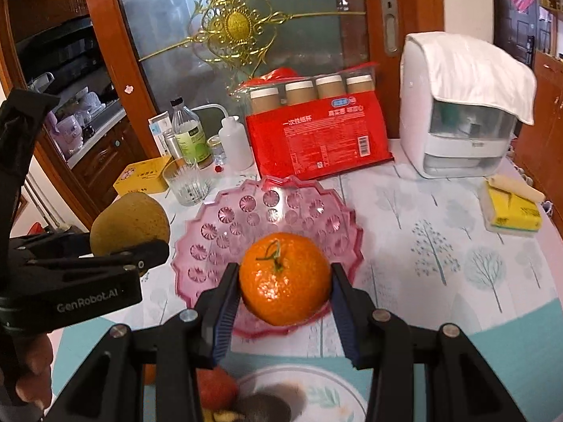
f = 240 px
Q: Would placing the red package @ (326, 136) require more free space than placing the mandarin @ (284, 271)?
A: yes
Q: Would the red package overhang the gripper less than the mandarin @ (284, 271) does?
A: no
